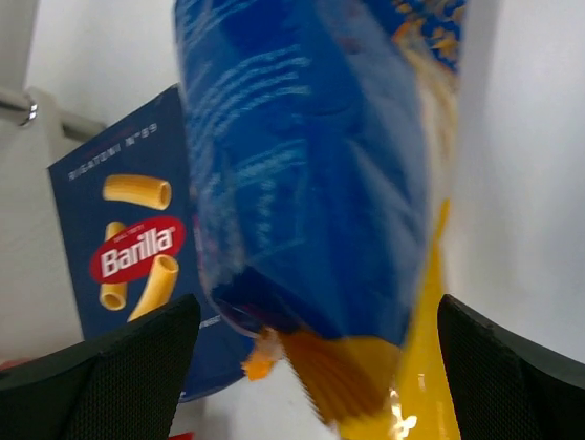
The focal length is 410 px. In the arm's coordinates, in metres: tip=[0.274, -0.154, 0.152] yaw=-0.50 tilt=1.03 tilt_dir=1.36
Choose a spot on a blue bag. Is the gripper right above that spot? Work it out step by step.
Blue bag: pixel (310, 168)
Going straight down, the gripper lands at: (415, 297)
Offset right in the picture ≈ 0.013 m (measured in the arm's xy plane; from this camera angle, the point appears left of the landing spot)
Offset up in the picture ≈ 0.040 m
Picture right, in the arm's axes = (cos(yaw), sin(yaw)) = (cos(-0.50), sin(-0.50)) = (0.878, -0.479)
Picture up, in the arm's axes = (-sin(yaw), cos(yaw)) = (0.479, 0.878)
Move = offset right * picture right + offset up * picture up = 0.013 * (0.878, -0.479) + 0.040 * (0.479, 0.878) = (0.031, 0.029) m
Target = tip + move = (0.274, -0.154) + (0.031, 0.029) = (0.305, -0.125) m
Distance to move = sqrt(0.031^2 + 0.029^2) = 0.042 m
Lined up (within 0.02 m)? 0.042 >= 0.02, so no
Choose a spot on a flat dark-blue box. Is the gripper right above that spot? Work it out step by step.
Flat dark-blue box: pixel (124, 241)
Going straight down, the gripper lands at: (415, 297)
Offset right in the picture ≈ -0.184 m
Offset up in the picture ≈ 0.038 m
Picture right, in the arm's axes = (cos(yaw), sin(yaw)) = (cos(-0.50), sin(-0.50)) = (0.878, -0.479)
Picture up, in the arm's axes = (-sin(yaw), cos(yaw)) = (0.479, 0.878)
Move = offset right * picture right + offset up * picture up = -0.184 * (0.878, -0.479) + 0.038 * (0.479, 0.878) = (-0.143, 0.121) m
Target = tip + move = (0.274, -0.154) + (-0.143, 0.121) = (0.131, -0.033) m
Distance to move = sqrt((-0.143)^2 + 0.121^2) = 0.187 m
Lined up (within 0.02 m)? 0.187 >= 0.02, so no
